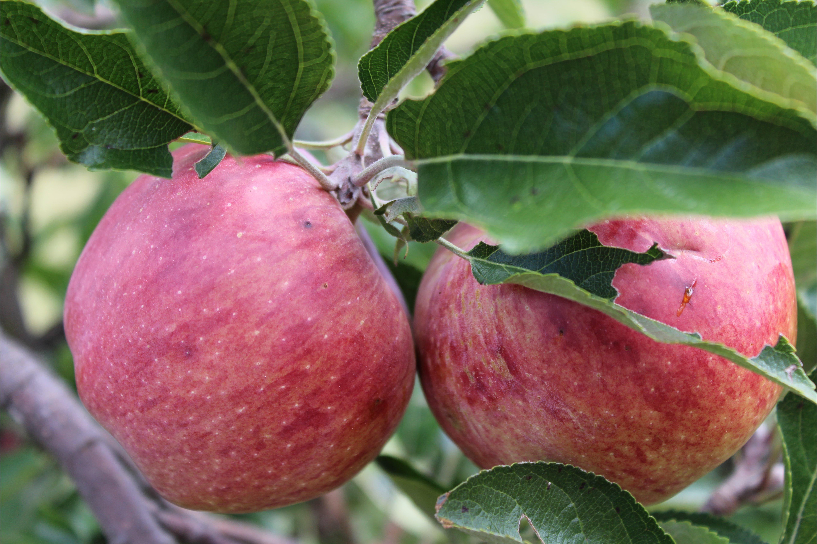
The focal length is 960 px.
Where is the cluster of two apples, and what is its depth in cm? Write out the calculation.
Position in the image: (334, 361)
Opposite edges: (64, 322), (790, 336)
Span in the image = √((790 - 64)² + (336 - 322)²) = 726 px
True span ≈ 15.1 cm
Distance = focal length · true span / span in the image = 960 · 15.1 / 726 = 20.0 cm
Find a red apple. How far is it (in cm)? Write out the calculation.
Position in the image: (610, 365)
Opposite edges: (424, 388), (793, 326)
Span in the image = √((793 - 424)² + (388 - 326)²) = 374 px
True span ≈ 7.7 cm
Distance = focal length · true span / span in the image = 960 · 7.7 / 374 = 19.8 cm
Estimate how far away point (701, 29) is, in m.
0.168
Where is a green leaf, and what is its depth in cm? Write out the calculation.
Position in the image: (563, 262)
Opposite edges: (471, 262), (666, 256)
Span in the image = √((666 - 471)² + (262 - 256)²) = 195 px
True span ≈ 3.8 cm
Distance = focal length · true span / span in the image = 960 · 3.8 / 195 = 18.7 cm
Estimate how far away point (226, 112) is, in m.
0.170
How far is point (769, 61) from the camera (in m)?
0.164
